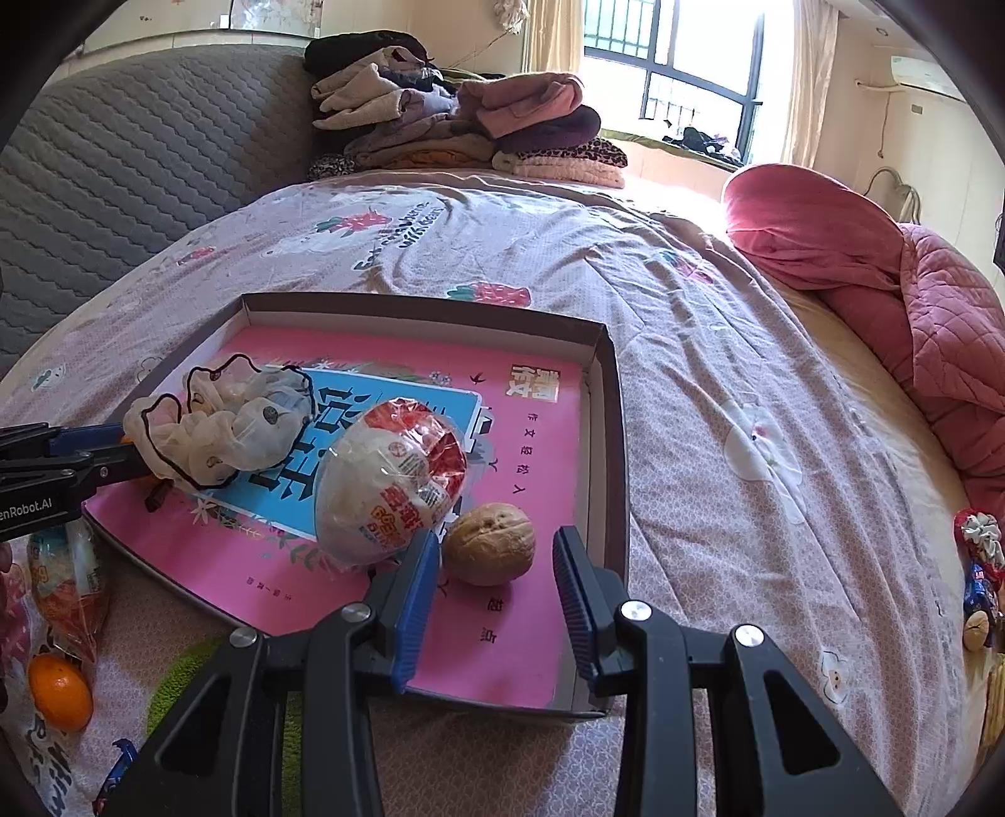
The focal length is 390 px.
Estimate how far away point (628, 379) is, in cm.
25.3
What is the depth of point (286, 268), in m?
0.35
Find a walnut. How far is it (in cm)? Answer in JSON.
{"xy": [490, 544], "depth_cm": 12.8}
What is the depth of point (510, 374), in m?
0.24
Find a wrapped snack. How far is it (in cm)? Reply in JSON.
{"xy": [390, 478], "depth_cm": 12.2}
